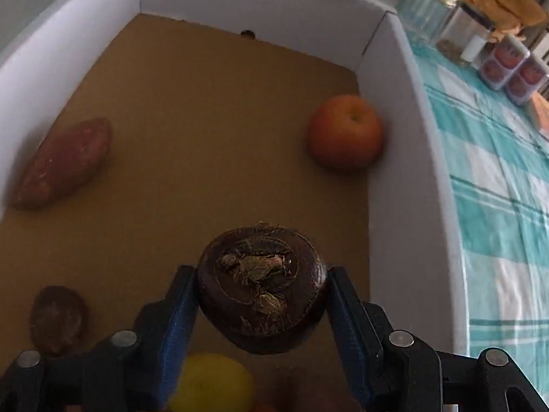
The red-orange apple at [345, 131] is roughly 6 centimeters across.
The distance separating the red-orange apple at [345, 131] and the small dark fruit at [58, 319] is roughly 24 centimeters.
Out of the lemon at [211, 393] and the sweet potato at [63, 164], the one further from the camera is the sweet potato.
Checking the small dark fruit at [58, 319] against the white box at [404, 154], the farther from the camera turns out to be the white box.
